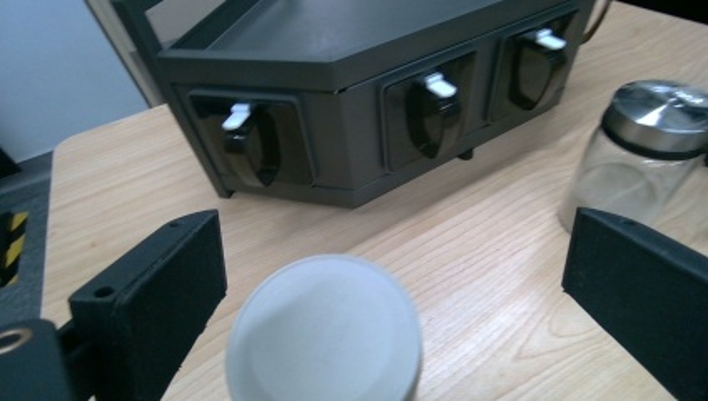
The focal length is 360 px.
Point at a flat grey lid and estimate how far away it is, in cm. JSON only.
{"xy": [326, 340], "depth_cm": 10.2}
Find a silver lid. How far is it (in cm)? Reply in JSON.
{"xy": [655, 139], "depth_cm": 19.7}
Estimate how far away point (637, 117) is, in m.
0.20
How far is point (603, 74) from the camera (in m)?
0.40
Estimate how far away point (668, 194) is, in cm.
21.9
